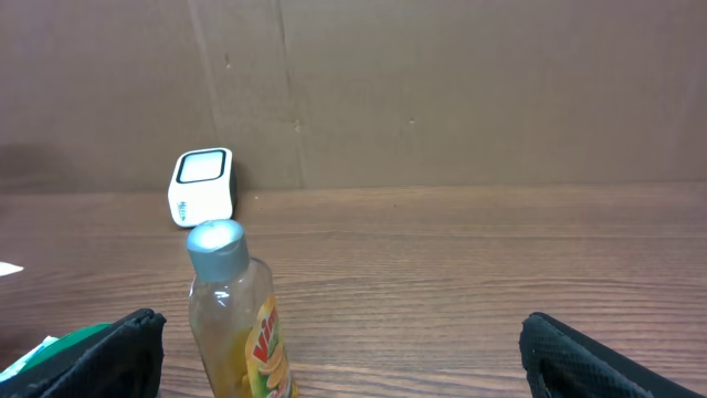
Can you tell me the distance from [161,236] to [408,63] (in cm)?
45.6

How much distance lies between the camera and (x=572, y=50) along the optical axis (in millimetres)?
513

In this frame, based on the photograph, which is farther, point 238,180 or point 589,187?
point 238,180

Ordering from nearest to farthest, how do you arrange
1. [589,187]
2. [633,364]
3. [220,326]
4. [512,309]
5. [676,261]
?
[633,364]
[220,326]
[512,309]
[676,261]
[589,187]

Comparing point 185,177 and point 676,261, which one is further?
point 185,177

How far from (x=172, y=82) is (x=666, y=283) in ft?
2.403

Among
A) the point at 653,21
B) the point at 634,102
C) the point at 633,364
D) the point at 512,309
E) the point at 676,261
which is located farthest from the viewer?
the point at 634,102

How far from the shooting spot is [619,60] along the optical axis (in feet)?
1.677

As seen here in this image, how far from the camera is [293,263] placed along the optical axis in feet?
1.470

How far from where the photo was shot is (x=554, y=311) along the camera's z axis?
0.344 m

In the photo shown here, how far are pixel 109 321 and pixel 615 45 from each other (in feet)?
2.401

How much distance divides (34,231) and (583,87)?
89.8 cm

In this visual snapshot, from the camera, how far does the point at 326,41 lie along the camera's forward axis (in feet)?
1.802

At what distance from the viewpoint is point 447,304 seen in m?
0.363

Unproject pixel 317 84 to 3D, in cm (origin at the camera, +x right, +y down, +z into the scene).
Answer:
(-5.3, -18.2, 58.0)

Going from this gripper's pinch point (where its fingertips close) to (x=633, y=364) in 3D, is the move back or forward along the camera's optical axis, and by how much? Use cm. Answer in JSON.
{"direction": "back", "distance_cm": 2.9}

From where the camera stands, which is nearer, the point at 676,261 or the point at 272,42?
the point at 676,261

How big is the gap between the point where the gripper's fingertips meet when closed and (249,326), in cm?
13.2

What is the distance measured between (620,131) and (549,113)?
0.114 meters

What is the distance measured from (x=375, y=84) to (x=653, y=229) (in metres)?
0.430

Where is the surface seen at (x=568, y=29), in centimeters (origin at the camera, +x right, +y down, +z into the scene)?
(30.9, -23.8, 50.2)

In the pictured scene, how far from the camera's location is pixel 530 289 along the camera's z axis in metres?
0.375

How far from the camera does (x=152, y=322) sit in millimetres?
88

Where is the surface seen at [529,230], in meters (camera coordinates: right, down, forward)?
(0.241, 0.044, 0.479)

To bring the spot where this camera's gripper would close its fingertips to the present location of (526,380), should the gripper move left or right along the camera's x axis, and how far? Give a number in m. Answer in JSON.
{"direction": "right", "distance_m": 0.139}

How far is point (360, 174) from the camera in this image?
638mm

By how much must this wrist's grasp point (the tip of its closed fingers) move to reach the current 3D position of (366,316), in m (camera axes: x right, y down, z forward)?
(0.016, 0.083, 0.261)
